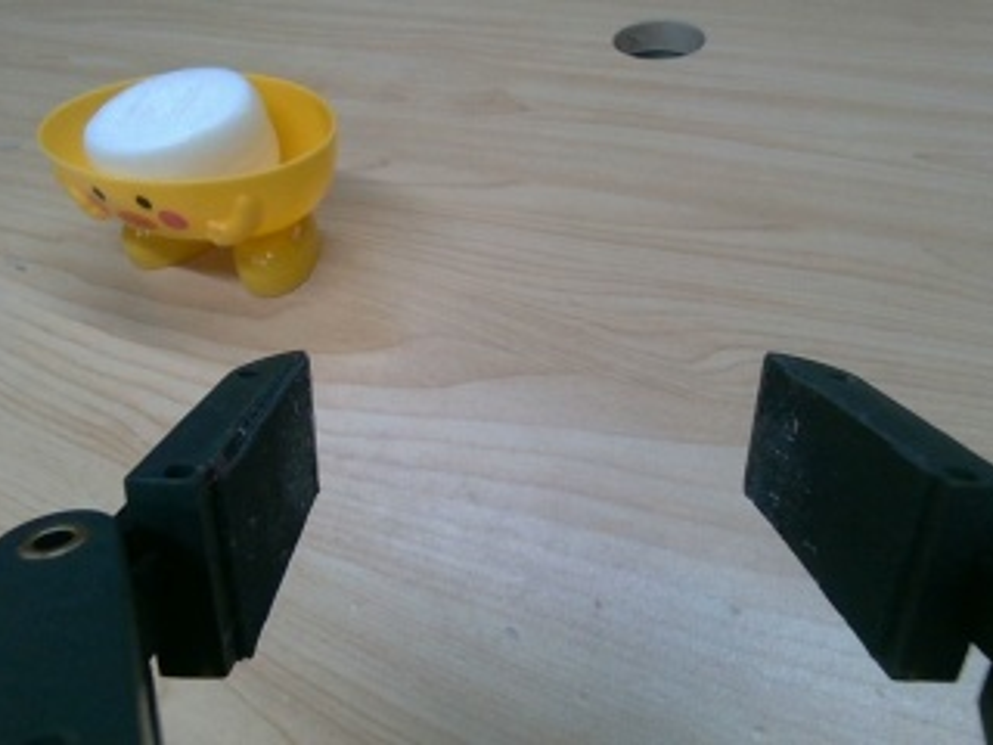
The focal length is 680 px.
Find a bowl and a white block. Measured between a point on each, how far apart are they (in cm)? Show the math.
Bowl: pixel (193, 172), depth ≈ 22.8 cm
White block: pixel (184, 128), depth ≈ 22.9 cm
Difference across the image ≈ 1.6 cm
Depth difference = 22.9 − 22.8 = 0.1 cm
Distance = √(difference across the image² + depth difference²) = √(1.6² + 0.1²) = 1.6 cm
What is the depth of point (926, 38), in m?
0.344
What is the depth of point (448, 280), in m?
0.257
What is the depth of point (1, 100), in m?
0.411
